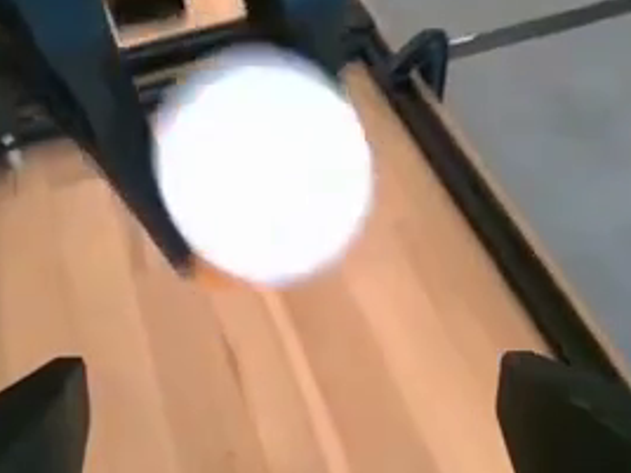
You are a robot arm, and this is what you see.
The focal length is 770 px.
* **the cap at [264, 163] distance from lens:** 0.160 metres.
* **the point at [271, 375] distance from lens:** 0.482 metres.
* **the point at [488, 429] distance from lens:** 0.458 metres.
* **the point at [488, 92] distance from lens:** 1.902 metres.
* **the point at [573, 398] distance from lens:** 0.091 metres.
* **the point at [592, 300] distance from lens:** 1.493 metres.
